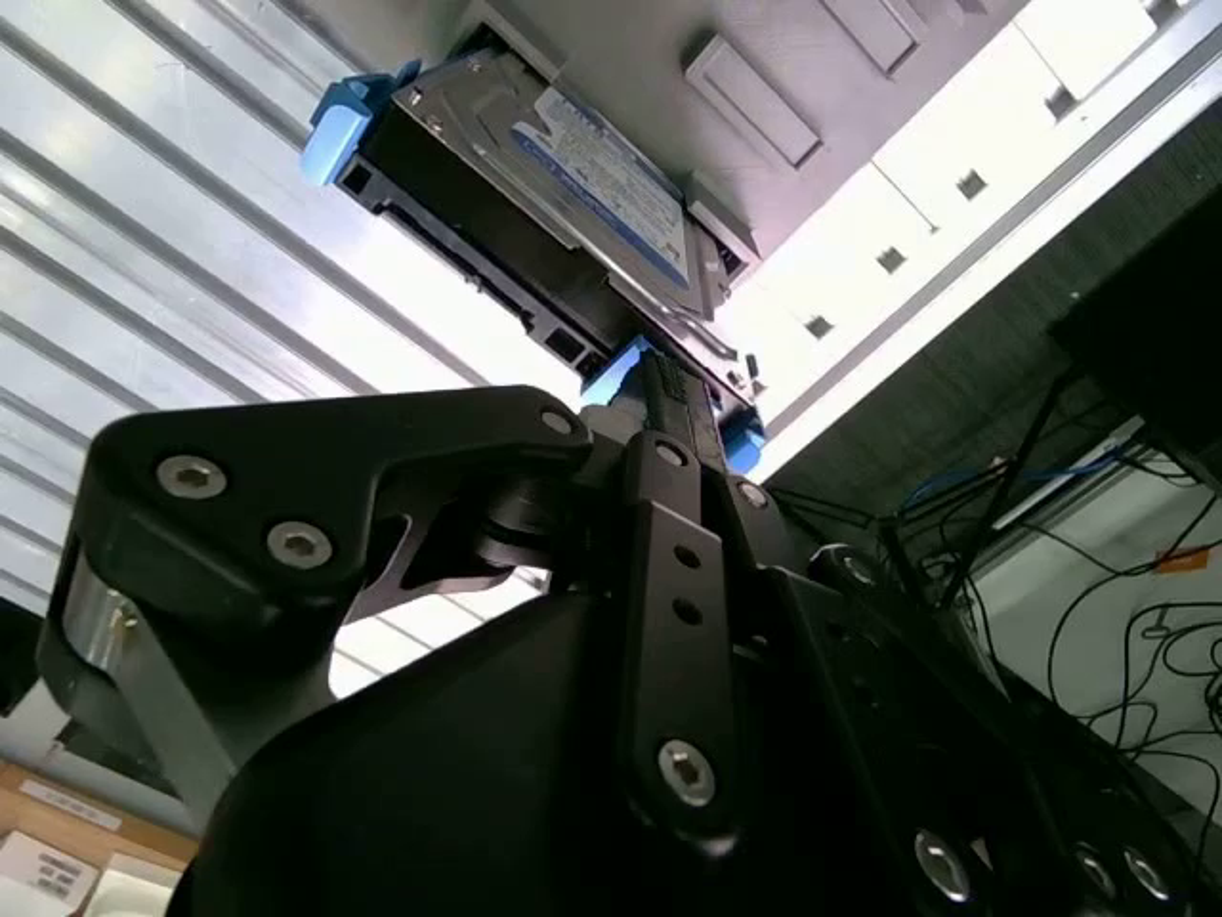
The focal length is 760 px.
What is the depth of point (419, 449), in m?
0.097
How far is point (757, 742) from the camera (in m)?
0.077
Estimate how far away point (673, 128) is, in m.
0.280
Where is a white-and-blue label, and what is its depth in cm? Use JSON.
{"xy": [592, 161], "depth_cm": 21.4}
